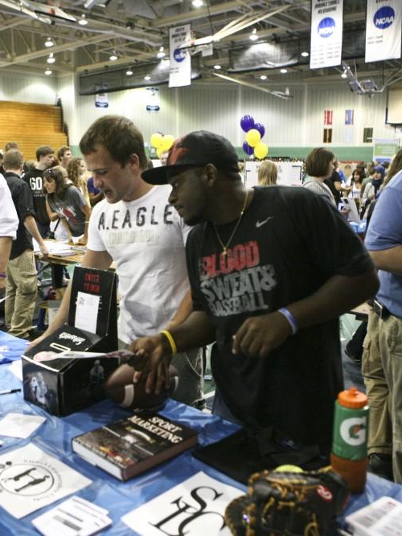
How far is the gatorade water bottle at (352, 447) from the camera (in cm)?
107.9
